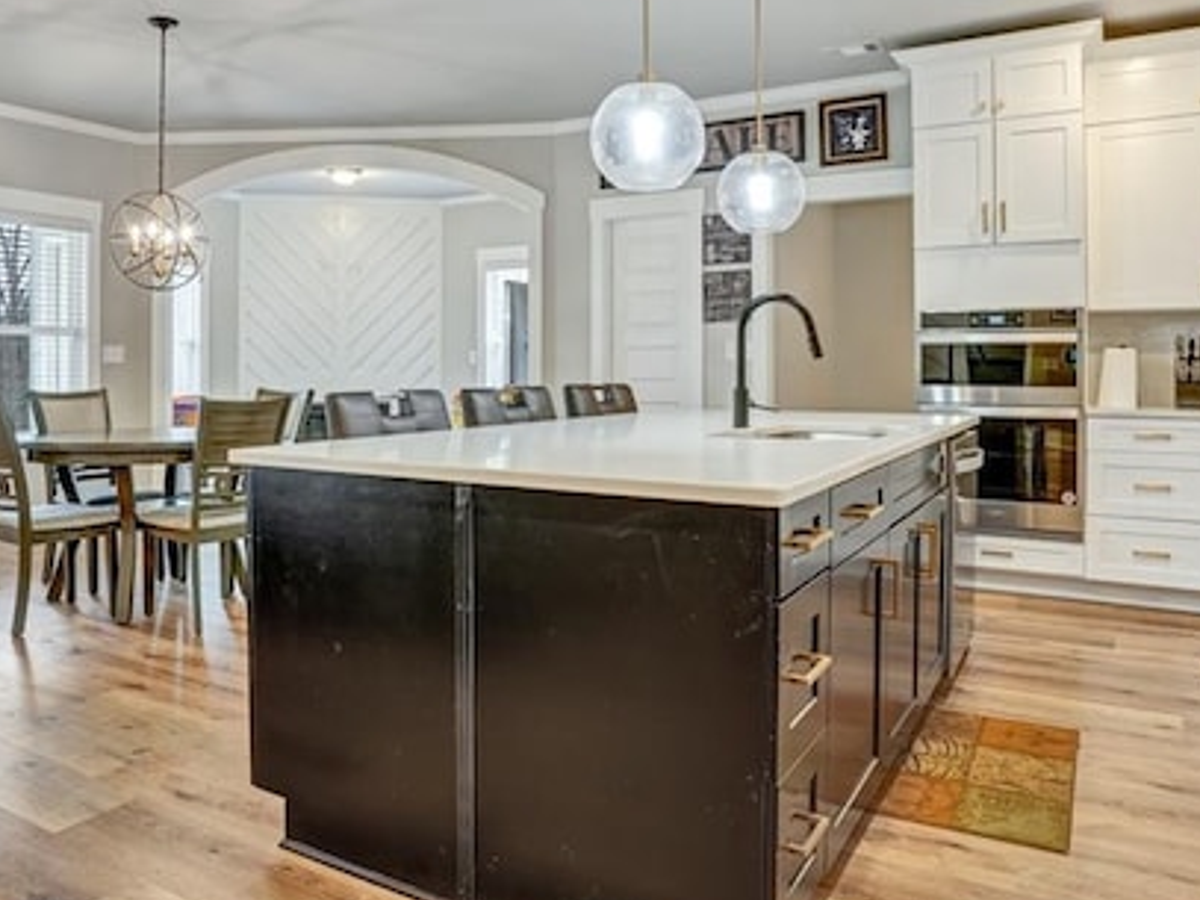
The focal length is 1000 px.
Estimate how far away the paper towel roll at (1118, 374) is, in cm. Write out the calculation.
Edge pixels: (1119, 345), (1116, 410)
Actual span ~ 28.5 cm
Apparent span = sqrt((1119 - 1116)**2 + (410 - 345)**2) = 65 px
Distance = focal length * actual span / apparent span = 1000 * 28.5 / 65 = 438.5 cm
